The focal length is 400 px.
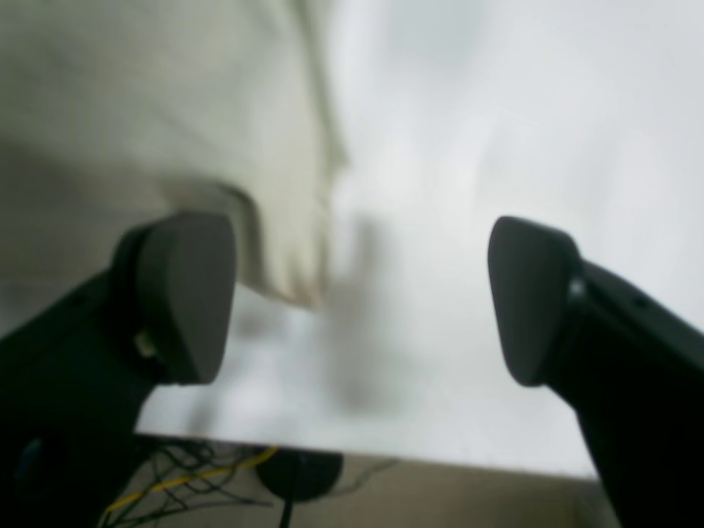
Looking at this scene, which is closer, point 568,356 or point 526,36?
point 568,356

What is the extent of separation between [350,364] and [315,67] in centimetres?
13.0

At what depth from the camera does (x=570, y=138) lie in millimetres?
177

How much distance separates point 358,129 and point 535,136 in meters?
0.079

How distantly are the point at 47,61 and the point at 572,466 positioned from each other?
11.26 inches

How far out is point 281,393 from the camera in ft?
0.601

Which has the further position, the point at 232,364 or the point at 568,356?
the point at 232,364

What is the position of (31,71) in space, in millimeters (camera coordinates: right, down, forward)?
(-123, -74, 154)

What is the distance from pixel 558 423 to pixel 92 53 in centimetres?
25.6

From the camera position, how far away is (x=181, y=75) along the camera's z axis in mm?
160

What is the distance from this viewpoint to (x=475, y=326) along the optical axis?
0.183 m

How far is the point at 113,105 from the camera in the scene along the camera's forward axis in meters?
0.158

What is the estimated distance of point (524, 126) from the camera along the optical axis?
0.578 feet

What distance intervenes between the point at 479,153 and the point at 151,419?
0.189 meters

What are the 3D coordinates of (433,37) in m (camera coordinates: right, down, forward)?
(0.035, -0.097, 0.171)

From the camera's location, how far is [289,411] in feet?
0.604

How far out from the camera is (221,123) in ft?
0.535

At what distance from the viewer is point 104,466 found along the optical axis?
6.8 centimetres

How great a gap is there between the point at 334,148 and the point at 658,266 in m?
0.158

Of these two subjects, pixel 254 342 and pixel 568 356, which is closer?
pixel 568 356

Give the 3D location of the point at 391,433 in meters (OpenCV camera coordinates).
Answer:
(0.019, 0.079, 0.186)
